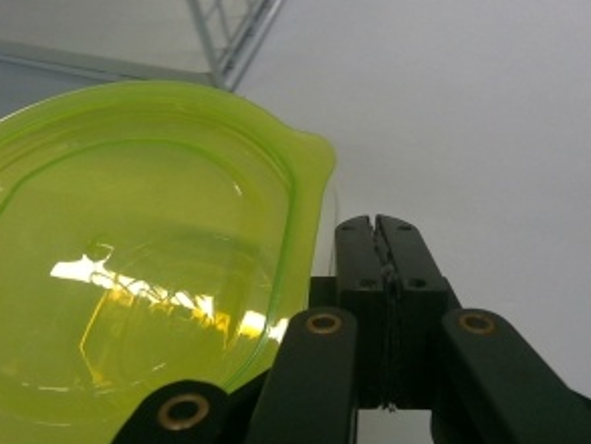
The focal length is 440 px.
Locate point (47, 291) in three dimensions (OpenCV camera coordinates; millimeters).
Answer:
(-89, 25, 167)

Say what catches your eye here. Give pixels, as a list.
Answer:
- small container [111,289]

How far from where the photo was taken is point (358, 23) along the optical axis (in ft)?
0.78

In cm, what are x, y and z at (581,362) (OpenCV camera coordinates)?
(9.9, 4.9, 14.2)

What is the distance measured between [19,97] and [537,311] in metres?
0.26

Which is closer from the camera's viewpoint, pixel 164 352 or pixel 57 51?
pixel 164 352

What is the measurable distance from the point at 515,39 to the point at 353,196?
5.15 inches

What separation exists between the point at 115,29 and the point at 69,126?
0.07 m

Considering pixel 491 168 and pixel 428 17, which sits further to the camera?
pixel 428 17

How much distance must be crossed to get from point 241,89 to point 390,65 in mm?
76

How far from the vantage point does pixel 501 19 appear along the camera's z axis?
0.23 metres

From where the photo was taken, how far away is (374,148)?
195 millimetres

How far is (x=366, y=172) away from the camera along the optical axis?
7.46 inches

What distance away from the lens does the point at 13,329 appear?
156mm

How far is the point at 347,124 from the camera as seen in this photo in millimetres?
204

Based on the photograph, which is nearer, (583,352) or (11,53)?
(583,352)

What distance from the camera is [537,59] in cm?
21.4

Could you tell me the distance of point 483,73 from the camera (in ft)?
0.69
